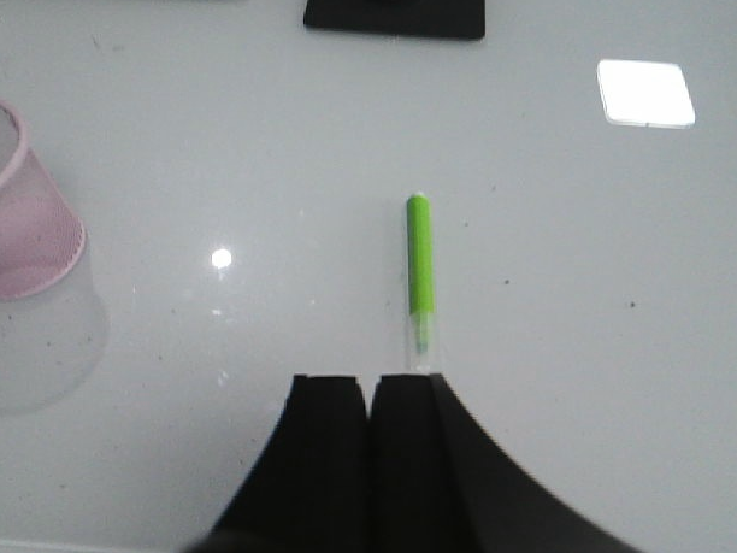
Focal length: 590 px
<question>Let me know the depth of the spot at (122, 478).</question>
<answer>roughly 331 mm</answer>
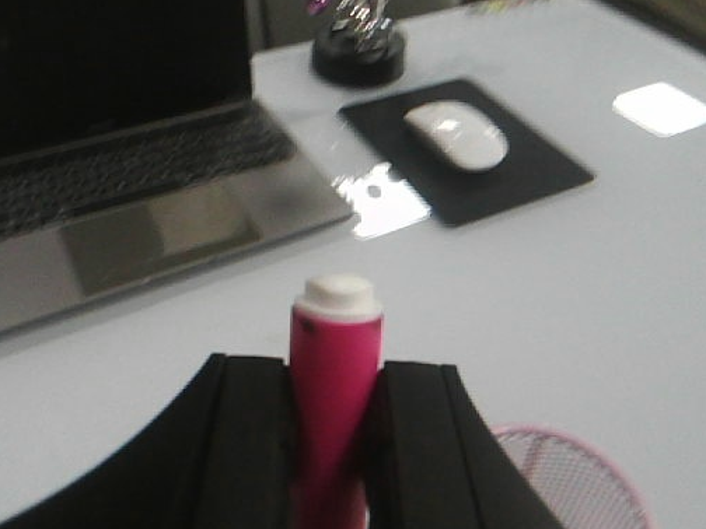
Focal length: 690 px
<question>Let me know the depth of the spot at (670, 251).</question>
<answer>roughly 563 mm</answer>
